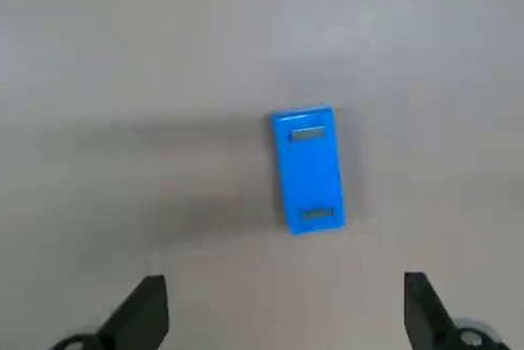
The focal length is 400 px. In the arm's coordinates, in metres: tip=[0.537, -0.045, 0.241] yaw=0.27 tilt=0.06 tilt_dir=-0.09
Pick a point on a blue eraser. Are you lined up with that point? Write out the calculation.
Blue eraser: at (309, 170)
Going straight down, the gripper lands at: (290, 164)
Gap right in the image ≈ 0.017 m
Gap up in the image ≈ -0.007 m
Image right, in the arm's axes = (cos(yaw), sin(yaw)) = (cos(0.27), sin(0.27)) = (0.964, 0.267)
Image up, in the arm's axes = (-sin(yaw), cos(yaw)) = (-0.267, 0.964)
Move = gap right × image right + gap up × image up = 0.017 × (0.964, 0.267) + (-0.007) × (-0.267, 0.964) = (0.018, -0.002) m
Target = tip + move = (0.537, -0.045) + (0.018, -0.002) = (0.555, -0.047) m
Distance to move = √(0.018² + (-0.002)²) = 0.018 m
Lined up (within 0.02 m)? 0.018 < 0.02, so yes
